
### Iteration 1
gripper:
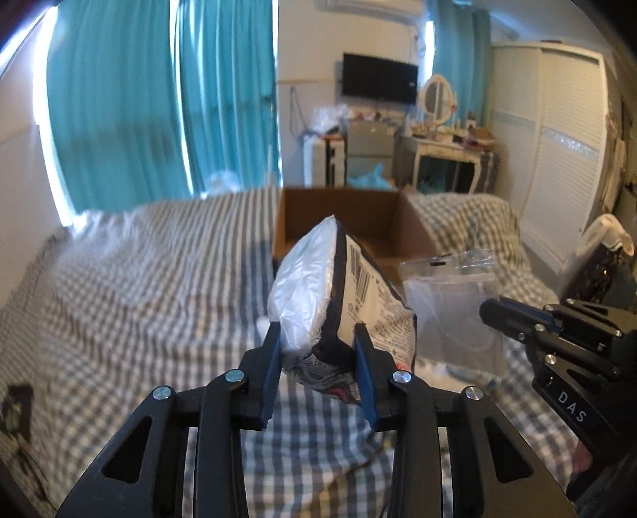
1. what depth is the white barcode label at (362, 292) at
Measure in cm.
13.3 centimeters, roughly.

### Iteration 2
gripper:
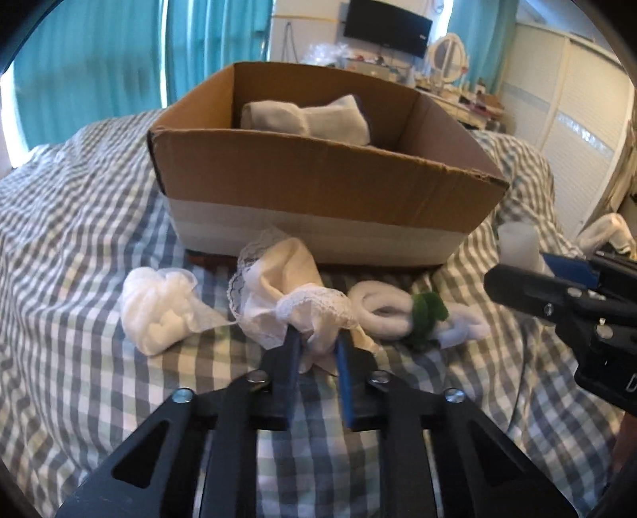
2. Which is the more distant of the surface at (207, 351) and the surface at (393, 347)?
It would be the surface at (393, 347).
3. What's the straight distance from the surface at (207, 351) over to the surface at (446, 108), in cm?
Close to 210.4 centimeters.
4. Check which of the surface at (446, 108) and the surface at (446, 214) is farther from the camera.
The surface at (446, 108).

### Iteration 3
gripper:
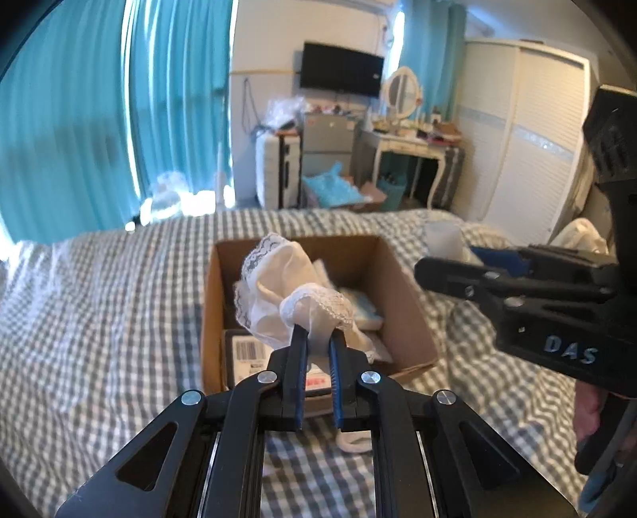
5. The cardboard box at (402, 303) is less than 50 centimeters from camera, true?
yes

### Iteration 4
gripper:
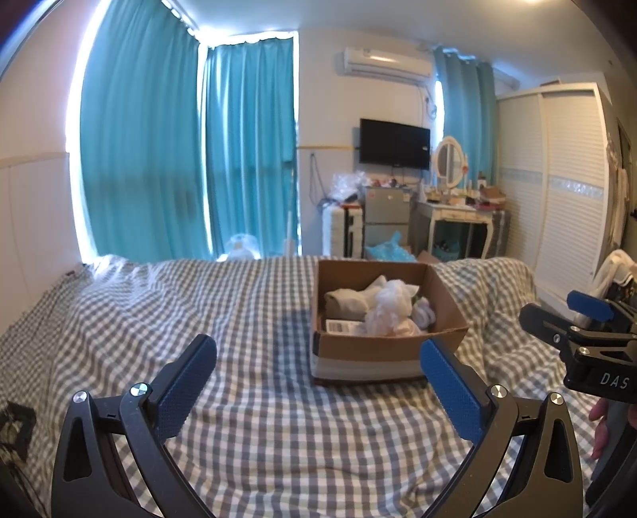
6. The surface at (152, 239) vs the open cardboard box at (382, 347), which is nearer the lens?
The nearer one is the open cardboard box at (382, 347).
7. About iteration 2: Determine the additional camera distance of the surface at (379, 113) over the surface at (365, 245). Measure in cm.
Roughly 8.7 centimeters farther from the camera.
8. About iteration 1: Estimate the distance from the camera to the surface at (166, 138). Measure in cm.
Roughly 153.2 centimeters from the viewpoint.
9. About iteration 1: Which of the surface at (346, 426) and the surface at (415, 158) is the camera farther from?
It would be the surface at (415, 158).
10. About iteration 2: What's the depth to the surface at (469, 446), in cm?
4.2 centimeters, roughly.
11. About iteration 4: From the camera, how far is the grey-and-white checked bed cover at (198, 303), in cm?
Depth: 49.7 centimeters.
